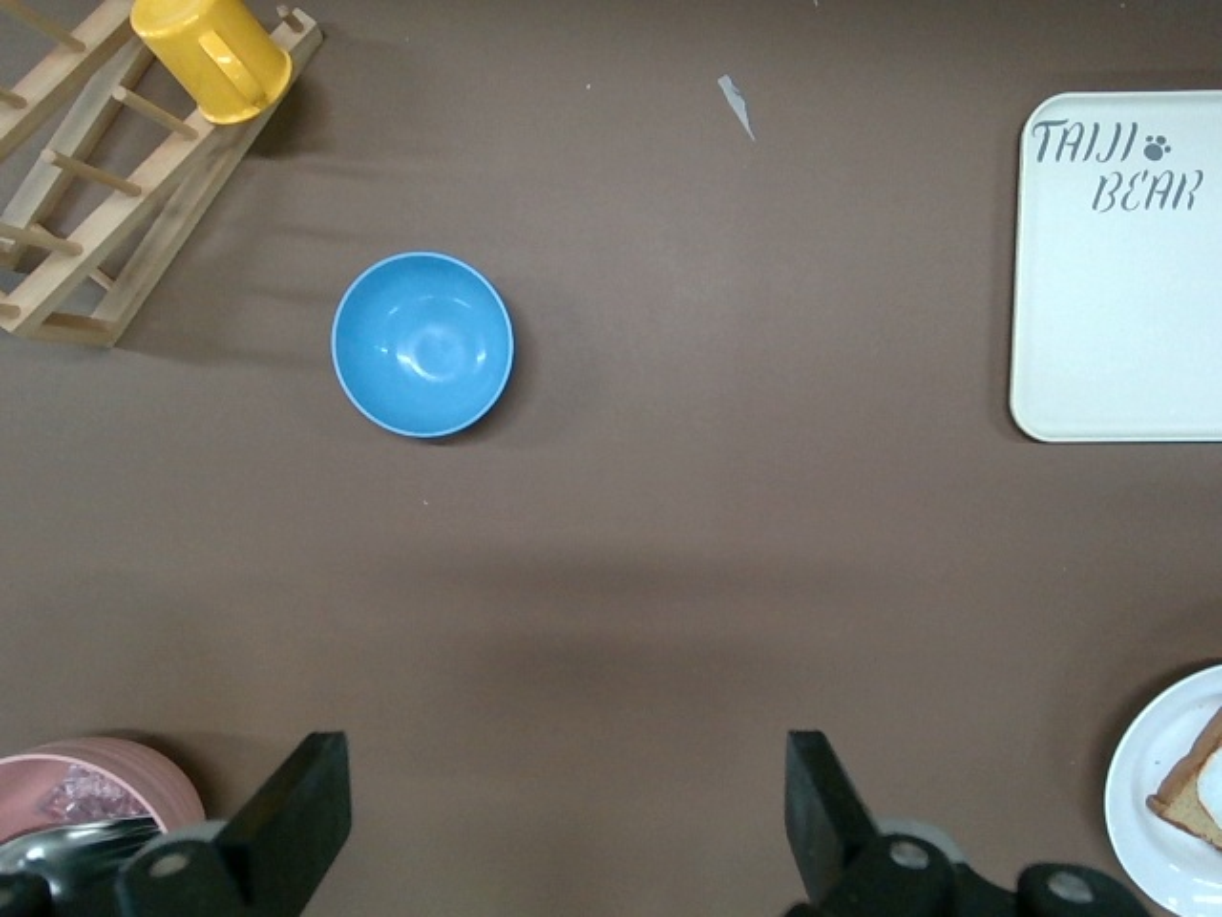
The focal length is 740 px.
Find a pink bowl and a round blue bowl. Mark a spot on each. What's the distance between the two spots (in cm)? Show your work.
Pink bowl: pixel (155, 782), depth ≈ 56.8 cm
Round blue bowl: pixel (422, 333), depth ≈ 57.8 cm
Difference in the image plane ≈ 40.5 cm
Depth difference = 57.8 - 56.8 = 1.0 cm
Distance = sqrt(difference in the image plane^2 + depth difference^2) = sqrt(40.5^2 + 1.0^2) = 40.5 cm
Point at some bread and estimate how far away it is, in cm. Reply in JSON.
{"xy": [1186, 801], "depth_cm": 58.8}
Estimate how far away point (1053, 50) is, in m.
0.562
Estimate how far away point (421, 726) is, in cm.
62.3
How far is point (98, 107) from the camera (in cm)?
55.3
